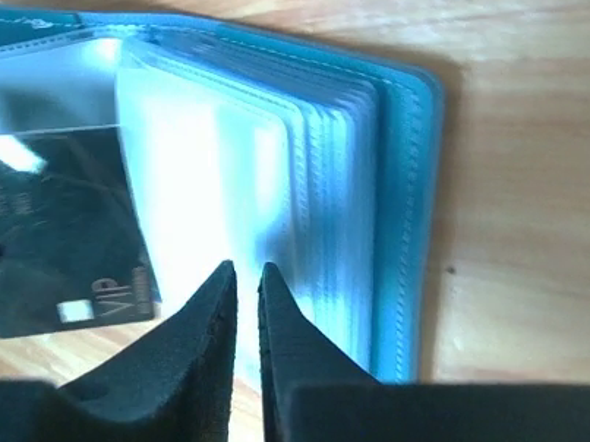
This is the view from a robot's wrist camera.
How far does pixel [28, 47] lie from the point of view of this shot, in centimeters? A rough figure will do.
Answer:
16cm
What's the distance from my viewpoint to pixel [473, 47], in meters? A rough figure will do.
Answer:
0.11m
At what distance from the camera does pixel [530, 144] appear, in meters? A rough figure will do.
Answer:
0.12m
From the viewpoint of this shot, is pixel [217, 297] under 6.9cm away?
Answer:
No
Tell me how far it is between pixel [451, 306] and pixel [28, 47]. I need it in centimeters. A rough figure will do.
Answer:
12cm
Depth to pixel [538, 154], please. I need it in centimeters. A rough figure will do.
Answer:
12cm
